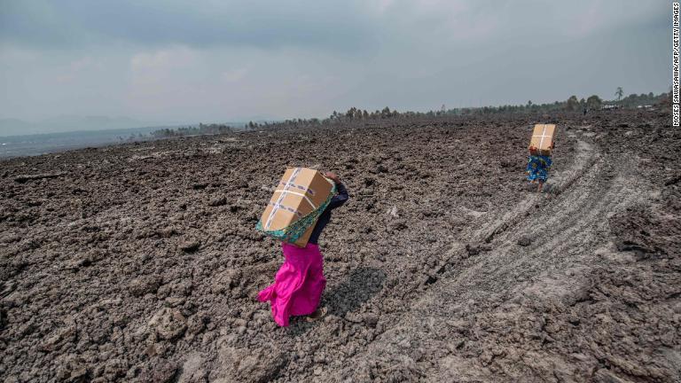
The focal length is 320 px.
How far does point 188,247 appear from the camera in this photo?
5.21 meters

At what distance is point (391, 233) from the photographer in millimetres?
5910

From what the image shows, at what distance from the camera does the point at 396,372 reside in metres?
2.97

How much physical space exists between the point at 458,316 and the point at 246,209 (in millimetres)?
4941

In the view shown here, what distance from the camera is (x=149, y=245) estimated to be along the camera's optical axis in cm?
534

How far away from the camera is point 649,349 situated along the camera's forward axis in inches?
108

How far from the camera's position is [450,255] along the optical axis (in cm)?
502

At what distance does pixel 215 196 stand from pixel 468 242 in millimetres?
5825

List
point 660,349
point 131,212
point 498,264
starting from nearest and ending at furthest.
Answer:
point 660,349 → point 498,264 → point 131,212

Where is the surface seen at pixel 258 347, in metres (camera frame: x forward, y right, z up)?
(3.41, -0.89, -1.68)

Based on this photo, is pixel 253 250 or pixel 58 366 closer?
pixel 58 366

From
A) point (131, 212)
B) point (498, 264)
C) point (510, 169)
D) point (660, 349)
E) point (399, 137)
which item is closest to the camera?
point (660, 349)

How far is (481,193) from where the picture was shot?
7.73m

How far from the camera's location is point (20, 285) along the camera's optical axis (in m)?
4.27

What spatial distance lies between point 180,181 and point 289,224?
773cm

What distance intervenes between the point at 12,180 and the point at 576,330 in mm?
14539

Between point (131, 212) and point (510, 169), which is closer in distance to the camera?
point (131, 212)

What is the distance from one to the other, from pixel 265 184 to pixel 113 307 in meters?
5.34

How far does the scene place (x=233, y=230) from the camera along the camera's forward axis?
19.5ft

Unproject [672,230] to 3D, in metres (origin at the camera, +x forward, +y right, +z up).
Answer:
(4.74, 4.99, -0.58)

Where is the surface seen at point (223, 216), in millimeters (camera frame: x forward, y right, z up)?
(6523, -2409, -522)

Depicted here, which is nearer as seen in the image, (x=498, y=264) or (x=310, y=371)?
(x=310, y=371)

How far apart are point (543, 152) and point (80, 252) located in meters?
9.39
